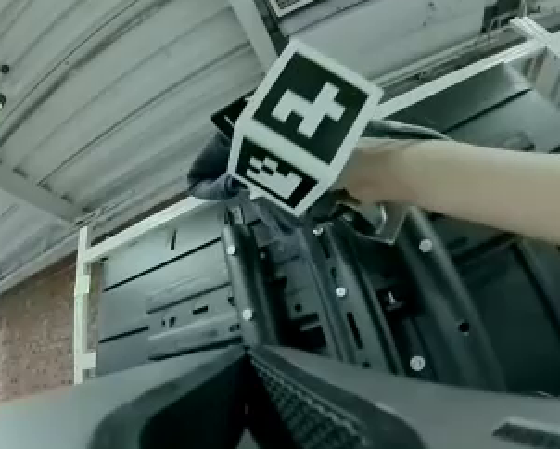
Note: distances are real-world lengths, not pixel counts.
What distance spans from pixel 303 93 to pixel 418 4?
5.360ft

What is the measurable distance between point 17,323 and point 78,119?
2.167 metres

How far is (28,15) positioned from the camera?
832 millimetres

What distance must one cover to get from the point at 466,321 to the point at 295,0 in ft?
4.455

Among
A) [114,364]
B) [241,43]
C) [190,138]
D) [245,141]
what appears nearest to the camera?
[245,141]

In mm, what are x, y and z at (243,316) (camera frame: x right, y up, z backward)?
(-42, -112, -332)

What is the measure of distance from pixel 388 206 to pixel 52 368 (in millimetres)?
2549

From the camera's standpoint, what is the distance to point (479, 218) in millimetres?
172

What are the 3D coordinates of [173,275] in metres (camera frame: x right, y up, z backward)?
(-0.229, -0.113, -0.577)

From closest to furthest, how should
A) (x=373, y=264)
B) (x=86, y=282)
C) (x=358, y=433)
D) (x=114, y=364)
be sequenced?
(x=358, y=433)
(x=373, y=264)
(x=114, y=364)
(x=86, y=282)

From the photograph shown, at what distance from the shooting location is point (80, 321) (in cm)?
84.8

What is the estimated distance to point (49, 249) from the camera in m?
1.955

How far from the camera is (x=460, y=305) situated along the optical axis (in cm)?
25.9

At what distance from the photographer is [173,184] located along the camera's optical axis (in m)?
1.919

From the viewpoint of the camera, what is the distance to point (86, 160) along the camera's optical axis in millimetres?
1730

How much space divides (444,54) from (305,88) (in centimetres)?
185.2

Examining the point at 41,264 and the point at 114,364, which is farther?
the point at 41,264

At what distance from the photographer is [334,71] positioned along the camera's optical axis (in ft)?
0.484

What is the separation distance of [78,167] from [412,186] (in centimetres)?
226.6

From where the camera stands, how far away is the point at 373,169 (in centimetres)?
19.7

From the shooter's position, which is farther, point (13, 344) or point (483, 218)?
point (13, 344)

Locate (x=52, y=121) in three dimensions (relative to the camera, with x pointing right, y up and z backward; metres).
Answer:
(-1.432, 0.654, -1.374)

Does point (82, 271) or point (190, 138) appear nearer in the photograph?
point (82, 271)
